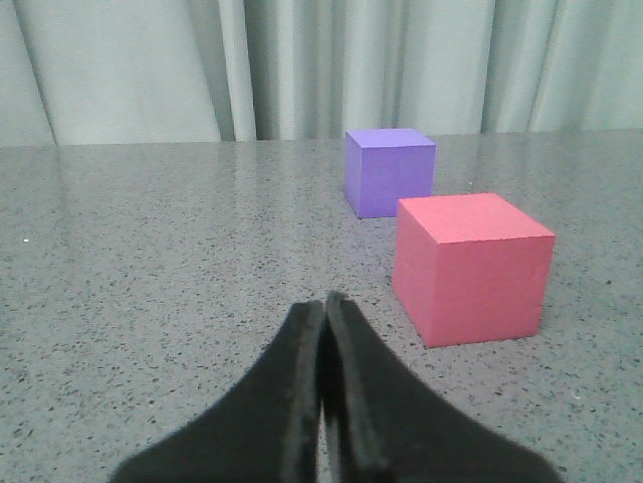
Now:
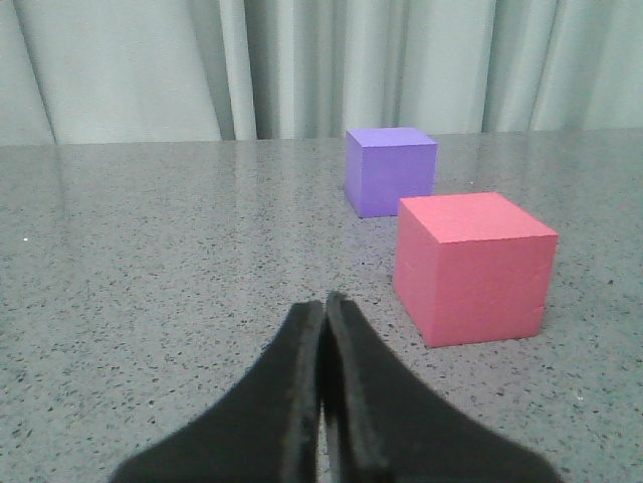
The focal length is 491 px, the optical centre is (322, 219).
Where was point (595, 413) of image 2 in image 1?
[592, 412]
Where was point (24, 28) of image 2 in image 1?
[25, 30]
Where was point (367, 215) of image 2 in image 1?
[366, 216]
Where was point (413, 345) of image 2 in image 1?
[412, 345]
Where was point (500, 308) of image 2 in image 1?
[499, 308]
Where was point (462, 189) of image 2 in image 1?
[461, 190]
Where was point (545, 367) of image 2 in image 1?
[542, 367]
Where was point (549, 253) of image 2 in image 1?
[546, 253]
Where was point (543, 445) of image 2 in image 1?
[540, 444]
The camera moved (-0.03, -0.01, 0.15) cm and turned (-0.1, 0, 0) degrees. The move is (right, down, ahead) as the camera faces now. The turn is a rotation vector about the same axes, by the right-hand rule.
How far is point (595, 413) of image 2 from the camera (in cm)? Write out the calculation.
In image 1: (592, 412)
Lens distortion: small
Corrected for the turn = (592, 412) rotated by (0.1, 0, 0) degrees = (592, 411)
Shift in x = 592 − 595 = -3 px, too small to triangulate
Estimated depth ≈ 21.0 cm
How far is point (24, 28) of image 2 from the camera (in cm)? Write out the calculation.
In image 1: (25, 30)
Lens distortion: small
Corrected for the turn = (25, 30) rotated by (0.1, 0, 0) degrees = (25, 29)
Shift in x = 25 − 24 = 1 px, too small to triangulate
Estimated depth ≈ 55.7 cm
